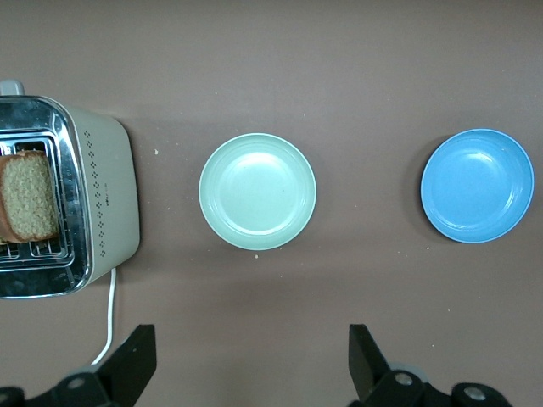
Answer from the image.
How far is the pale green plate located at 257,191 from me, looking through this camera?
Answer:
Its depth is about 0.571 meters.
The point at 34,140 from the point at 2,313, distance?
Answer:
Roughly 0.404 meters.
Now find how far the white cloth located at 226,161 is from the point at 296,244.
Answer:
I don't see any white cloth in this image.
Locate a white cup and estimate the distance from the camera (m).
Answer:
I can't spot any white cup.
